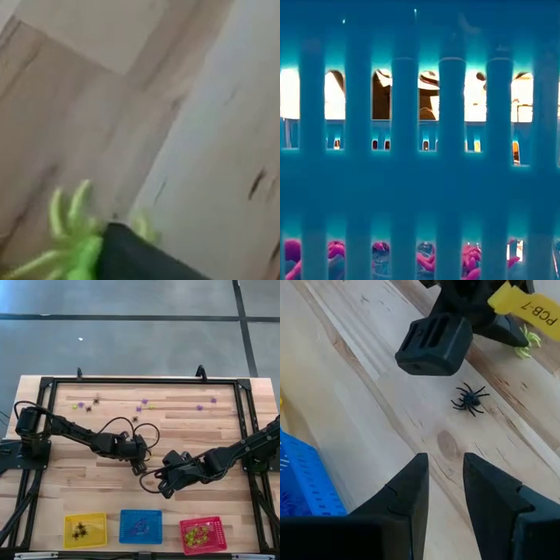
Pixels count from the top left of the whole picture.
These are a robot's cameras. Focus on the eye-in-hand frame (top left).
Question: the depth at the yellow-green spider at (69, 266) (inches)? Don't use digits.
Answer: Three inches.

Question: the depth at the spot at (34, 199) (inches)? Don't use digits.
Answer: Three inches.

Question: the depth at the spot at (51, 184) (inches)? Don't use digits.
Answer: Four inches.

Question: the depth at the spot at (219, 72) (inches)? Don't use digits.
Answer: Four inches.

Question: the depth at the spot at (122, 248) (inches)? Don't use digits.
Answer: Three inches.

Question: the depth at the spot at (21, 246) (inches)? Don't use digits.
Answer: Three inches.

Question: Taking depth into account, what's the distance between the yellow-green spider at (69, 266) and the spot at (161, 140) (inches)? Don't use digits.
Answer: One inch.

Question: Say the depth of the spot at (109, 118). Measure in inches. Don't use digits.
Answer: Four inches.

